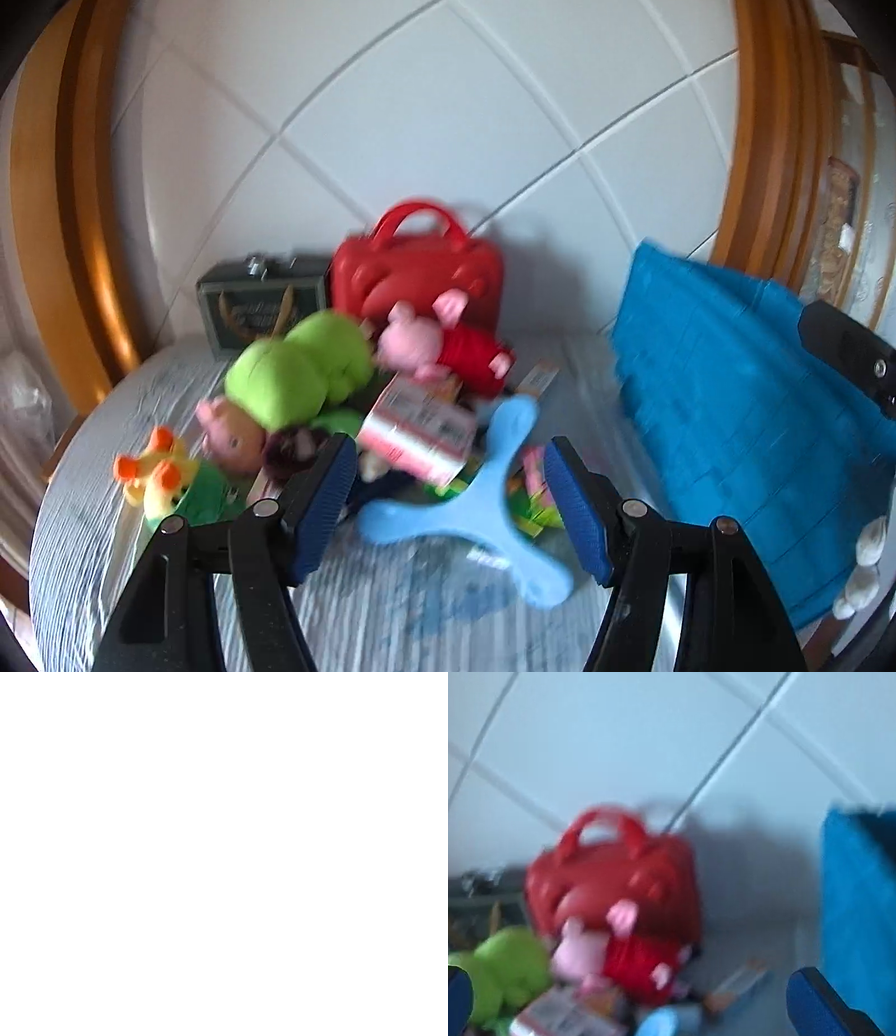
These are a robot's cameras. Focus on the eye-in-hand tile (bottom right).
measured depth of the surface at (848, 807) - 27.3 inches
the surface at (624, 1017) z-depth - 19.2 inches
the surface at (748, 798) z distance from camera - 27.6 inches
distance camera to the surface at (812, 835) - 28.3 inches
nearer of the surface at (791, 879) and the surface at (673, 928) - The surface at (673, 928)
